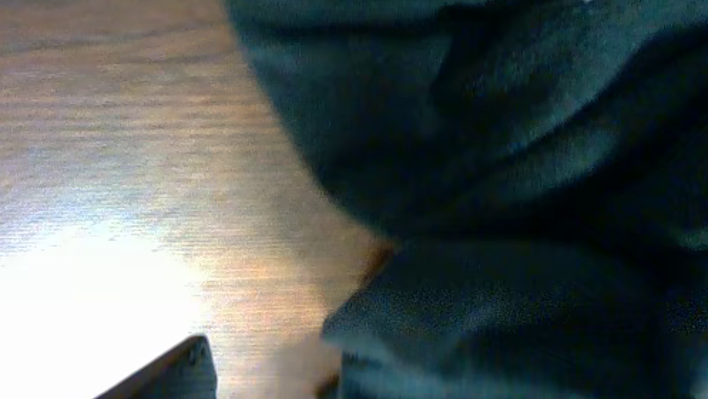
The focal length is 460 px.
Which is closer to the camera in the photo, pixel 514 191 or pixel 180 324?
pixel 514 191

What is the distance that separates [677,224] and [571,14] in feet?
0.184

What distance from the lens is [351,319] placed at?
0.432 feet

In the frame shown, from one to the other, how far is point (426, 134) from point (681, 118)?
6.4 cm

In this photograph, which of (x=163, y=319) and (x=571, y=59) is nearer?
(x=571, y=59)

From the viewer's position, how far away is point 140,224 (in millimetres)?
135

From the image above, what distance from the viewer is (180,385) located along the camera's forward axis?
0.083m

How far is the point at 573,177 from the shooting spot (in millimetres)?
115

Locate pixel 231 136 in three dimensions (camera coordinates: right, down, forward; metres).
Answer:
(-0.032, -0.017, 0.125)

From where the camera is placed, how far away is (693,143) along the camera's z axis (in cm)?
10.6

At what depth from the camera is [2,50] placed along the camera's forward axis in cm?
12.1

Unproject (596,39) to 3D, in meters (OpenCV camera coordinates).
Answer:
(0.058, -0.038, 0.105)

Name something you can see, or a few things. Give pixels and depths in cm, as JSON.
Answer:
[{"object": "shirt", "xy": [536, 223], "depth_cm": 12.1}]

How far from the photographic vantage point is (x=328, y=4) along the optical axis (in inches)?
4.30

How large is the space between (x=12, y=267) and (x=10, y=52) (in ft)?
0.203

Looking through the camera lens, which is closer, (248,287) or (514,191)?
(514,191)

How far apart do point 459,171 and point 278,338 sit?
0.076 meters

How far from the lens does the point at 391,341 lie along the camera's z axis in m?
0.125
